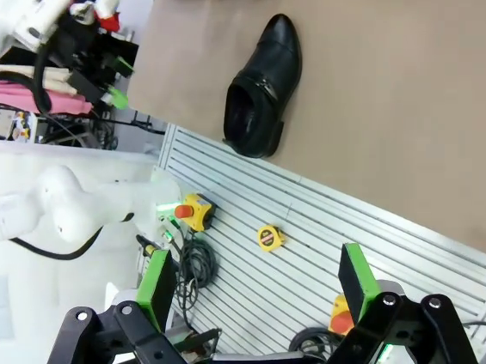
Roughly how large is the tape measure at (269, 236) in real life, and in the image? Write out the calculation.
True size ≈ 5.8 cm
Edge pixels: (264, 226), (275, 248)
Apparent size = √((275 − 264)² + (248 − 226)²) = 25 px
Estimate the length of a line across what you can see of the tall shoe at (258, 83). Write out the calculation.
True size ≈ 10.0 cm
Edge pixels: (237, 76), (291, 94)
Apparent size = √((291 − 237)² + (94 − 76)²) = 57 px
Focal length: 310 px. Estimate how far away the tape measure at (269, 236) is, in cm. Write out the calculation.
Depth = focal length × true size / apparent size = 310 × 5.8 / 25 = 71.9 cm
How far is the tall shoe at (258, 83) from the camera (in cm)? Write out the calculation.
Depth = focal length × true size / apparent size = 310 × 10.0 / 57 = 54.4 cm
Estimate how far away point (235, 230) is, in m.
0.807
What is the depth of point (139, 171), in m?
2.039
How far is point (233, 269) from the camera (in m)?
0.801
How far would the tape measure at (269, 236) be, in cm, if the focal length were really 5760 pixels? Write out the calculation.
Depth = focal length × true size / apparent size = 5760 × 5.8 / 25 = 1336.3 cm
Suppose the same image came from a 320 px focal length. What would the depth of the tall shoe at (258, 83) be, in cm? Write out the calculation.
Depth = focal length × true size / apparent size = 320 × 10.0 / 57 = 56.1 cm
